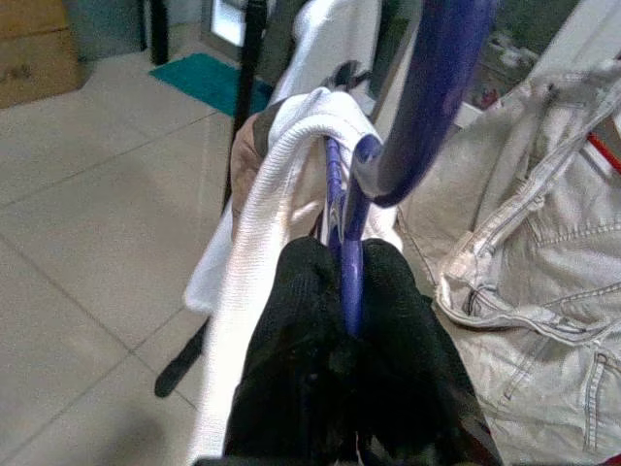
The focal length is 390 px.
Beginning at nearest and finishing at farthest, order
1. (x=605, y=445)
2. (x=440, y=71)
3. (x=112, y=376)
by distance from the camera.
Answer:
(x=440, y=71), (x=605, y=445), (x=112, y=376)

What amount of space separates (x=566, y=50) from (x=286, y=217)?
3.058 feet

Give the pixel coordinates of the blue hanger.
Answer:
(428, 86)

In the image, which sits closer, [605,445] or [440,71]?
[440,71]

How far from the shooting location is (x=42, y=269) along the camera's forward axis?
930 mm

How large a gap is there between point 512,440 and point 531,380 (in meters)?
0.089

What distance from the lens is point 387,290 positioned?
0.071m

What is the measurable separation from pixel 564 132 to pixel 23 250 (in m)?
1.118

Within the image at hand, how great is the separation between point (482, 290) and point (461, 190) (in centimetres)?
15.9

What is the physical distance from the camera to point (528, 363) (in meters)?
0.422

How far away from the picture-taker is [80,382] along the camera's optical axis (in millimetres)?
795

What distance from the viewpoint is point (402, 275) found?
7.4 cm

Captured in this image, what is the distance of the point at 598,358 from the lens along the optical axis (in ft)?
1.229

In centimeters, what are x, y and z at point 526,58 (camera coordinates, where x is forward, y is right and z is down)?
(87.5, 49.4, -38.9)

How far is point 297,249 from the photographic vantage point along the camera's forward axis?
0.260 feet

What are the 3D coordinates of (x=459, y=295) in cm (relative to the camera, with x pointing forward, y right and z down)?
(46.7, 18.1, 7.8)

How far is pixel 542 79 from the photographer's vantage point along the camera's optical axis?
46.1cm

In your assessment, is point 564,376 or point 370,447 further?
point 564,376
